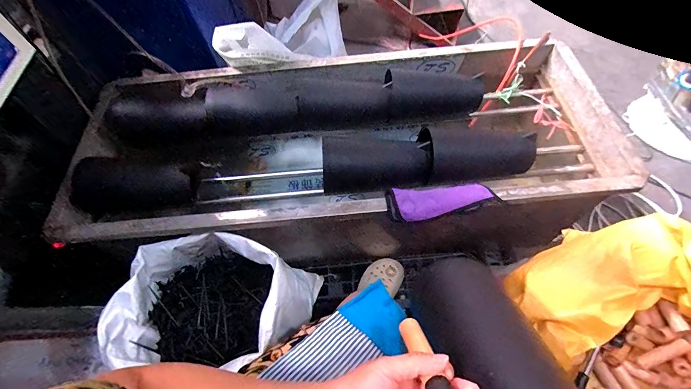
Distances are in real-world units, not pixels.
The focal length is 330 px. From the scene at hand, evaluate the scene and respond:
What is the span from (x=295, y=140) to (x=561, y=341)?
0.856 metres

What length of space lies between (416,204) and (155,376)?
50.1 centimetres

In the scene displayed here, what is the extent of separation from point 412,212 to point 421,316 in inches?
9.22

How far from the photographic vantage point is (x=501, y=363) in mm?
369

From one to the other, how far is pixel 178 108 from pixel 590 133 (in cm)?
107.3

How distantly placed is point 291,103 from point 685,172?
1.540 meters

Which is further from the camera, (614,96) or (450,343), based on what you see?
(614,96)

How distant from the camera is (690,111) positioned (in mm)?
588

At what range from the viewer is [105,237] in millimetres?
713

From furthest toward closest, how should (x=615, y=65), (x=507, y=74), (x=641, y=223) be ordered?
(x=615, y=65) → (x=507, y=74) → (x=641, y=223)

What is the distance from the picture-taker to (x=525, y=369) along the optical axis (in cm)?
35.0

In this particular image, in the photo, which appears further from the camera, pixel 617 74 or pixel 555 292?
pixel 617 74

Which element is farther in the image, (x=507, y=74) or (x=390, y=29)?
(x=390, y=29)

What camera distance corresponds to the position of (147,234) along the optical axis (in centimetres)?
71.1

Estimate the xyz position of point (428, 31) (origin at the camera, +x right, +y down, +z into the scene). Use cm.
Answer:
(39.4, -77.5, 155.3)

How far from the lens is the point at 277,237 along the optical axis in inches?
33.27

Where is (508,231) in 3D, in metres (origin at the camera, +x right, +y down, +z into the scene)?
(0.470, 0.108, 0.943)

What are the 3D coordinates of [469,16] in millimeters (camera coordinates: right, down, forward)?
(696, -1001, 1836)

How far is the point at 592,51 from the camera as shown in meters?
1.566

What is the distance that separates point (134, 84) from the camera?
3.186 ft

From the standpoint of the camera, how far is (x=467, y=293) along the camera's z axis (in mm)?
446

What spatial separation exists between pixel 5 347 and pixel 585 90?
1.581 m

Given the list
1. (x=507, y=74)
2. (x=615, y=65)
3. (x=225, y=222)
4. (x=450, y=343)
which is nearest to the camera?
(x=450, y=343)
